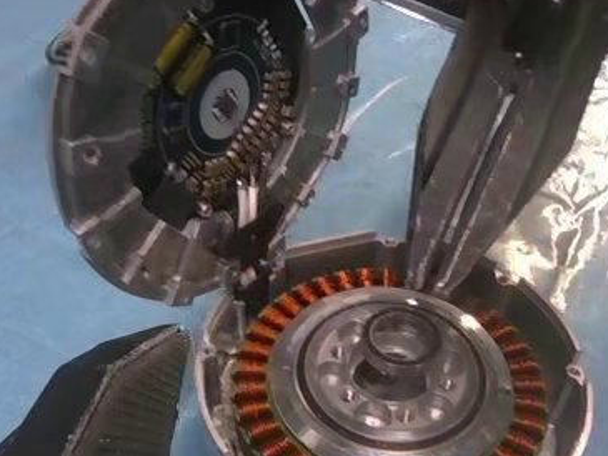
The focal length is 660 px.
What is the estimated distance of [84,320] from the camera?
0.208 meters

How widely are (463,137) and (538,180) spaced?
0.018 m

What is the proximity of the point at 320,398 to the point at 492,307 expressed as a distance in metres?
0.056

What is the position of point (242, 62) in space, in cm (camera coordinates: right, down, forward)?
(-1.3, -3.5, 14.4)

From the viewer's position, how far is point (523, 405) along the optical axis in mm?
149

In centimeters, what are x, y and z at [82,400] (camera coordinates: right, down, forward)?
(-2.5, 2.0, 7.4)

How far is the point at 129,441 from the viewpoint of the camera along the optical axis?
0.081 m

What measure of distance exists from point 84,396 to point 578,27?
4.87 inches

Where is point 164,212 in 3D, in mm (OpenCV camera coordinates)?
(-29, -3, 142)

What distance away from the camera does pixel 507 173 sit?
13.4 centimetres

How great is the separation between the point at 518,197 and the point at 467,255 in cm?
1.6

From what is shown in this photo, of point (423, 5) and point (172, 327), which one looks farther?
point (423, 5)

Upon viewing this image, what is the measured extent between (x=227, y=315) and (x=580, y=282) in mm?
129

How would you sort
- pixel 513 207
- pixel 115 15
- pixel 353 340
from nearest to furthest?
pixel 115 15 → pixel 513 207 → pixel 353 340

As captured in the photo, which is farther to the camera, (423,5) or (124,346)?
(423,5)

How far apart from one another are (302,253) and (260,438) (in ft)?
0.181

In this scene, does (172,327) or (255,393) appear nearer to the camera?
(172,327)

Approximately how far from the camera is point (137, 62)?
0.386ft

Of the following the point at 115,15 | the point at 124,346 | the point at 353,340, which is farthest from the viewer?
the point at 353,340

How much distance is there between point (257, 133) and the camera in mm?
158

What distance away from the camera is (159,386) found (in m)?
0.092

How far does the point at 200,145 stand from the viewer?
0.476 ft

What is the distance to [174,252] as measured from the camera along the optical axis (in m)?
0.145
